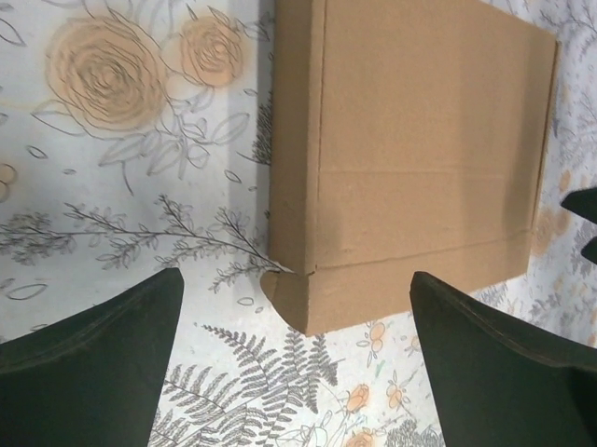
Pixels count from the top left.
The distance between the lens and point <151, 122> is 153 mm.
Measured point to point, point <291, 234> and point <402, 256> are 63 mm apart.
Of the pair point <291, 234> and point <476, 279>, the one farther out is point <476, 279>.
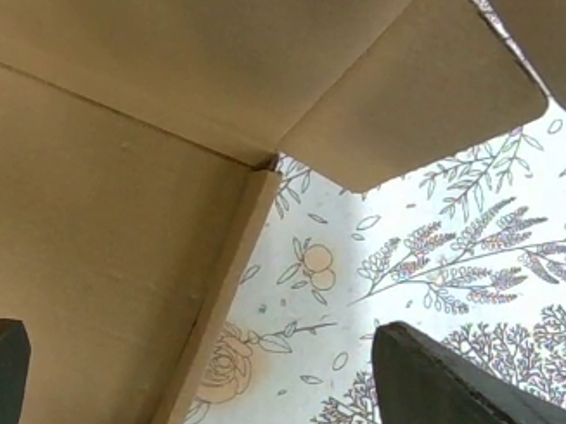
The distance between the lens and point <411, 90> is 142 mm.
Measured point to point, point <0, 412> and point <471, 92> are 98 mm apart.
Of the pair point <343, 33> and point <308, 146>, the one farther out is point <308, 146>.
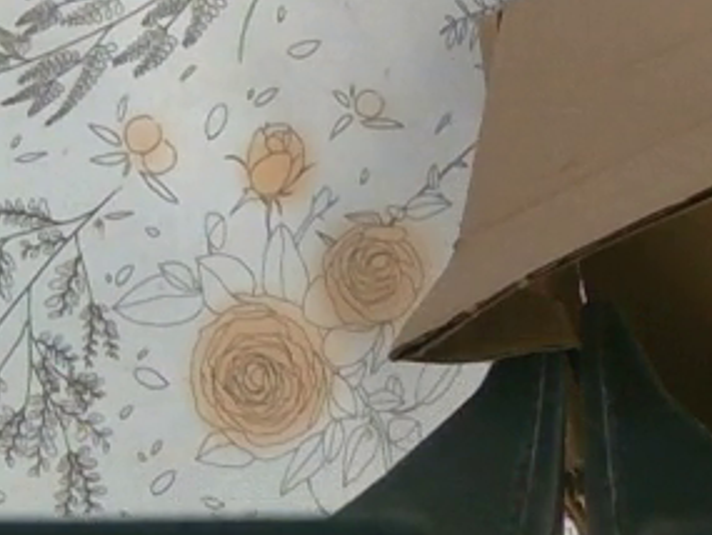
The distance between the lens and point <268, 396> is 298 mm.
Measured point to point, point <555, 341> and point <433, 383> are 160 mm apart.
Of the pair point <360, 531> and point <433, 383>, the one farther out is point <433, 383>.
